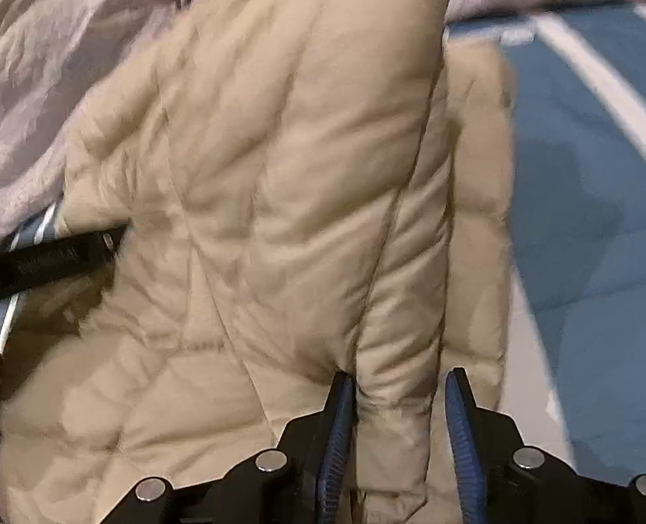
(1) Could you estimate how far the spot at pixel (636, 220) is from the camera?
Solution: 15.8 centimetres.
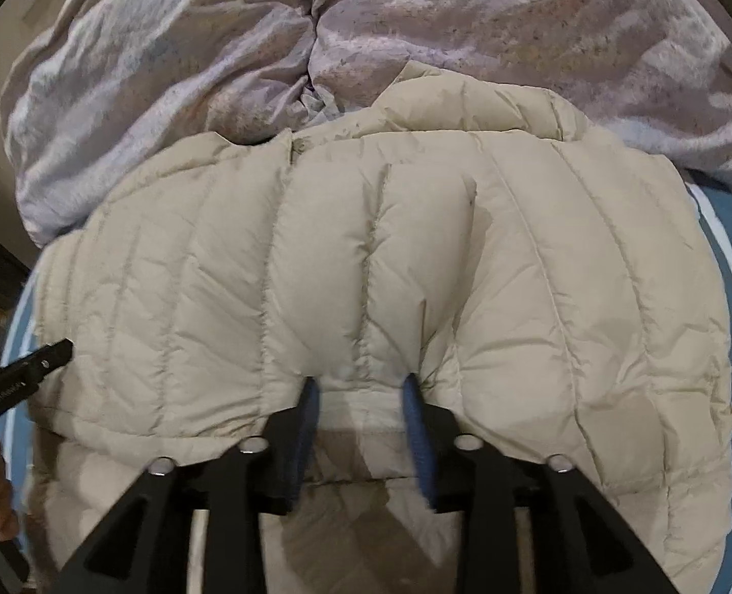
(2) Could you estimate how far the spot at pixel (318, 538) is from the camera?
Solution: 8.7 centimetres.
